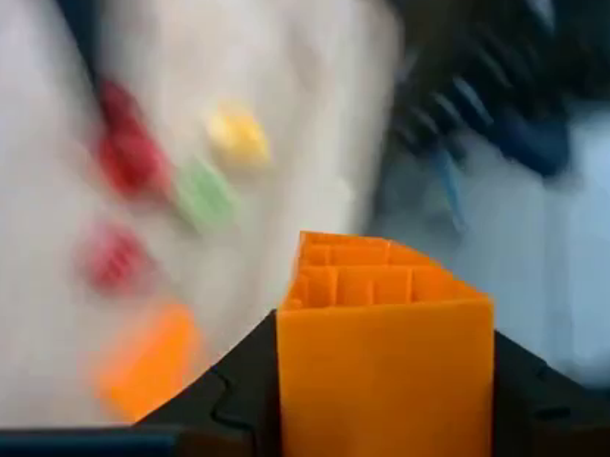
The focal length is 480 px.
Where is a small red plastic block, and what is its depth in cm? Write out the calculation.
Location: (116, 262)
Endpoints: (90, 239), (140, 282)
Apparent span = √((140 − 90)² + (282 − 239)²) = 66 px
Real span ≈ 4.1 cm
Distance from the camera = focal length × real span / apparent span = 480 × 4.1 / 66 = 29.8 cm
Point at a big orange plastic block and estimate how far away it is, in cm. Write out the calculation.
Location: (385, 326)
Endpoints: (280, 368), (493, 368)
Apparent span = 493 − 280 = 213 px
Real span ≈ 3.3 cm
Distance from the camera = focal length × real span / apparent span = 480 × 3.3 / 213 = 7.4 cm
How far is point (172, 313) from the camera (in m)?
0.28
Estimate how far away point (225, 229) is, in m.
0.36
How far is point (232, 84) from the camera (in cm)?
41.2
